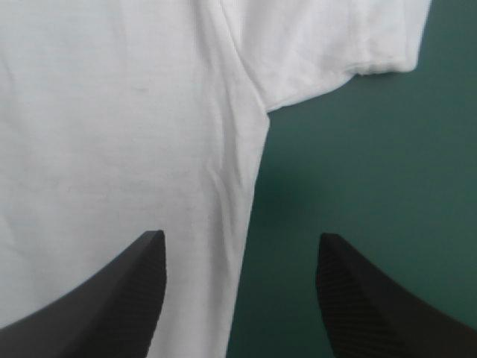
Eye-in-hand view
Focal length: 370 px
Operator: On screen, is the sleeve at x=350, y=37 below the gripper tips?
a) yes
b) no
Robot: b) no
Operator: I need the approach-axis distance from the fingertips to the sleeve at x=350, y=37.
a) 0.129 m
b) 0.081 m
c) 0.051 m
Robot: b) 0.081 m
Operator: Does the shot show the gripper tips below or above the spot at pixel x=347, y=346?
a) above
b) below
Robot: a) above
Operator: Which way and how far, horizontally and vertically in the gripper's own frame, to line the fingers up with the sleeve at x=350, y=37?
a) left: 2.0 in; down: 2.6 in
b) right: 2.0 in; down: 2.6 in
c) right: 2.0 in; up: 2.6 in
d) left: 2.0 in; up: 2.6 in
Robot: c) right: 2.0 in; up: 2.6 in
